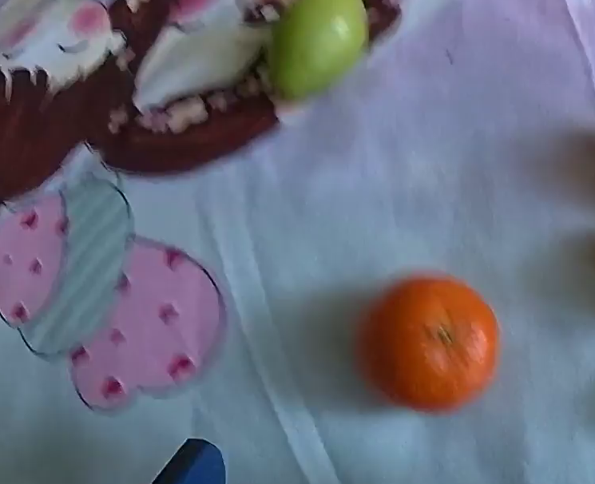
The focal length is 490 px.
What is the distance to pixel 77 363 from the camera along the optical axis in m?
0.168

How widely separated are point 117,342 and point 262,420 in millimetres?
62

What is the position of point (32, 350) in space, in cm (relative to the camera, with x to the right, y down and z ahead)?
(-11.1, 3.8, 17.6)

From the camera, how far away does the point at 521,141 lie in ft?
0.525

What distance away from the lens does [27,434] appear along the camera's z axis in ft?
0.532

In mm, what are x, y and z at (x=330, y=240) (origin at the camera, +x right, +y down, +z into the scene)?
(11, 0, 161)

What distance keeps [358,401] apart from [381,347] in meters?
0.028

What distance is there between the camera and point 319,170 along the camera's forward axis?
174mm

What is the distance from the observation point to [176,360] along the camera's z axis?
15.8 cm

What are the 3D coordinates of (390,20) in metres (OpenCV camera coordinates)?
(0.035, -0.099, 0.199)

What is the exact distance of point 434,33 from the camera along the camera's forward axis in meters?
0.190

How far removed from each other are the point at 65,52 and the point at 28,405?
18.2cm

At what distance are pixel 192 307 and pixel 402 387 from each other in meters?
0.080

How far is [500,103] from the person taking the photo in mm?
168

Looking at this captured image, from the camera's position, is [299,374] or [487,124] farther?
[487,124]

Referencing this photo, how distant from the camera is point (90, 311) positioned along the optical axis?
174 mm

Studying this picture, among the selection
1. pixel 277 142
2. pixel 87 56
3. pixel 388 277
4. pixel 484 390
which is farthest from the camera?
pixel 87 56

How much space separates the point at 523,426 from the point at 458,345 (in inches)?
1.48

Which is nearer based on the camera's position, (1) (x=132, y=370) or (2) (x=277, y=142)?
(1) (x=132, y=370)

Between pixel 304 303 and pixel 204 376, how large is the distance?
4.0 centimetres

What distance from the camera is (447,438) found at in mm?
127

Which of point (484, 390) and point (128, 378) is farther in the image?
point (128, 378)

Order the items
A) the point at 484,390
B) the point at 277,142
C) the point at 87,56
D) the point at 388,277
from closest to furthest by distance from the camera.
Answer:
the point at 484,390 → the point at 388,277 → the point at 277,142 → the point at 87,56
